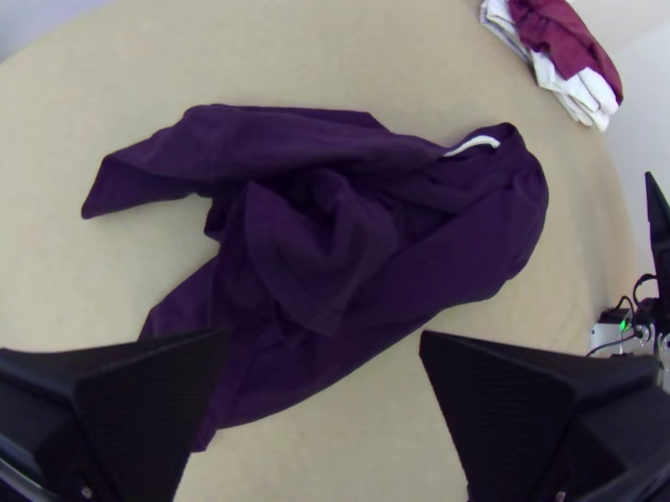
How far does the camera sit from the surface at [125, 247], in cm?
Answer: 23.3 centimeters
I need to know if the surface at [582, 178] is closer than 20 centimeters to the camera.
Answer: no
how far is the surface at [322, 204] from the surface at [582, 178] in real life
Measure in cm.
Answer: 51.7 centimeters
